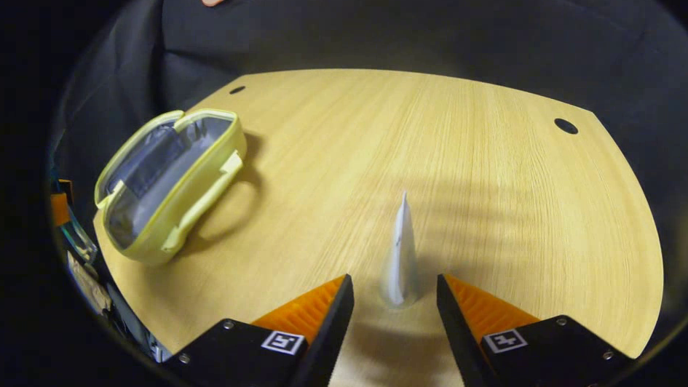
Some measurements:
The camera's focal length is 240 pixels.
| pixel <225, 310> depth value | 0.199m. |
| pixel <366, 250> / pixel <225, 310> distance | 0.176m. |
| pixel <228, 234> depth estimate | 0.262m. |
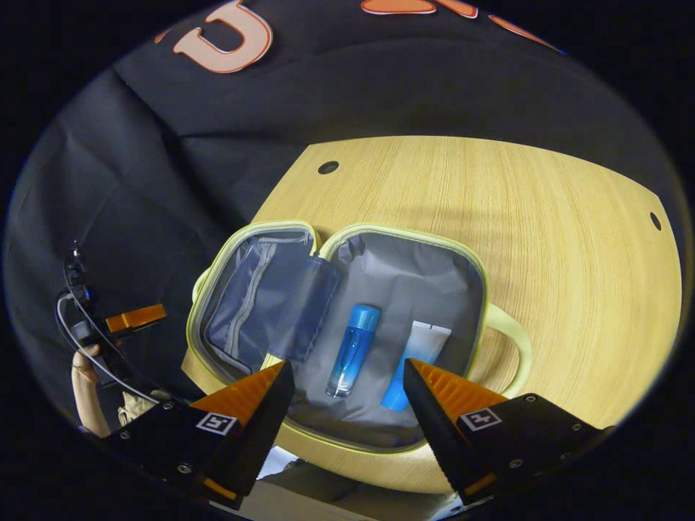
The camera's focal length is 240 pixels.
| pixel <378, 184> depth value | 0.440m. |
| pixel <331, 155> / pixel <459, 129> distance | 0.333m. |
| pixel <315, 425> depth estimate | 0.196m. |
